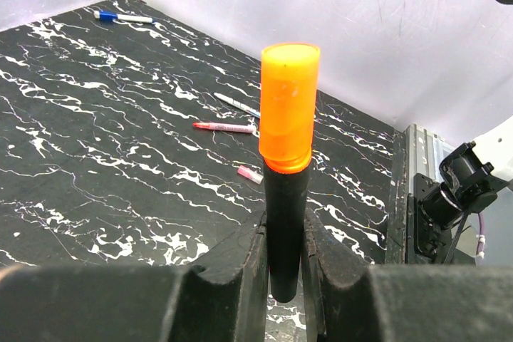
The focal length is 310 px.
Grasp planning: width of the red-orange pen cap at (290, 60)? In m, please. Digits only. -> 0.015
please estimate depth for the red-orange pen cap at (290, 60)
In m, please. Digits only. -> 0.078
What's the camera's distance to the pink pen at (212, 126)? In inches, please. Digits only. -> 20.0
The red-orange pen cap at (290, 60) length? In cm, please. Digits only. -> 3.8
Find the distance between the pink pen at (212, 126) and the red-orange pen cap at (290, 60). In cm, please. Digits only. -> 44.9
